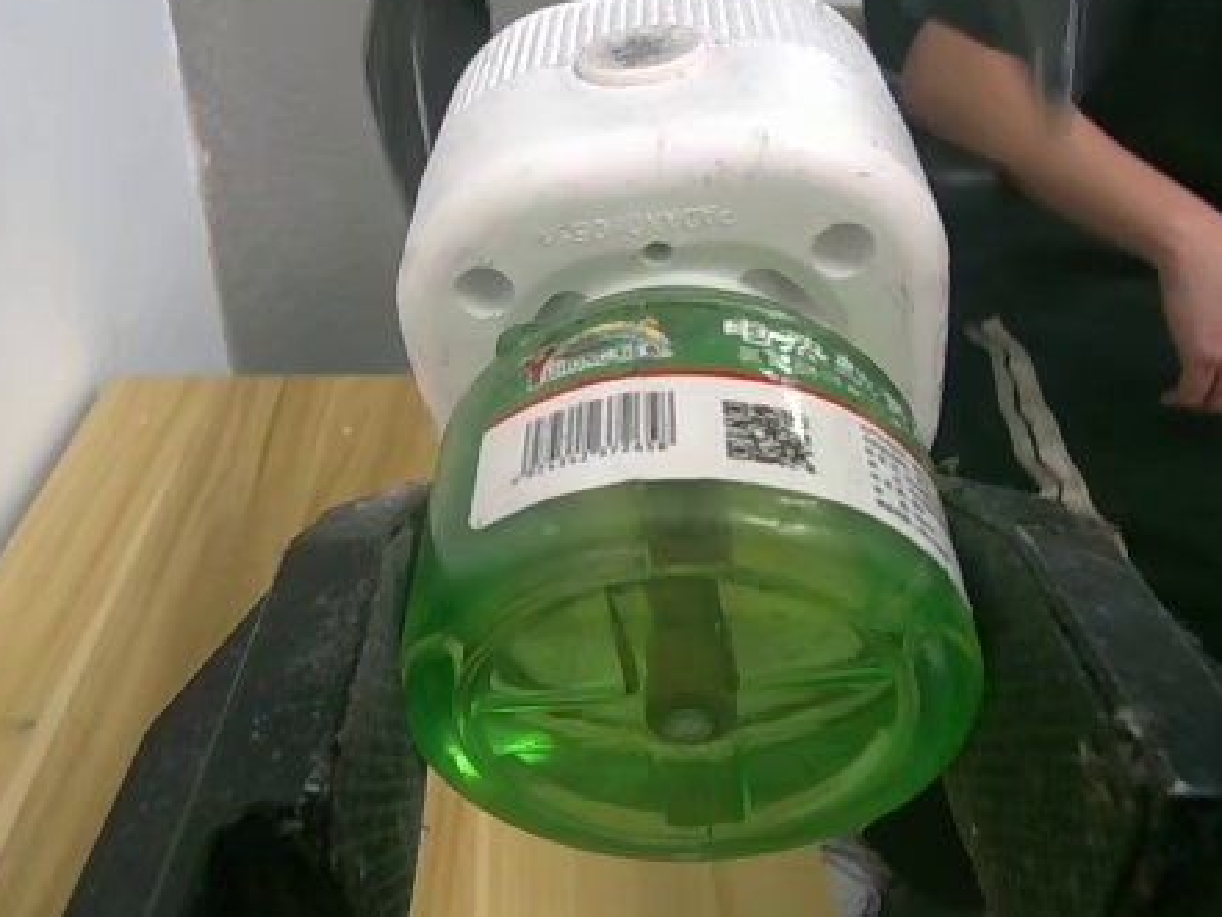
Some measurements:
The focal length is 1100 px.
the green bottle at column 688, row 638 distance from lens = 7.8 centimeters
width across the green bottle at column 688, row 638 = 4.0 centimeters
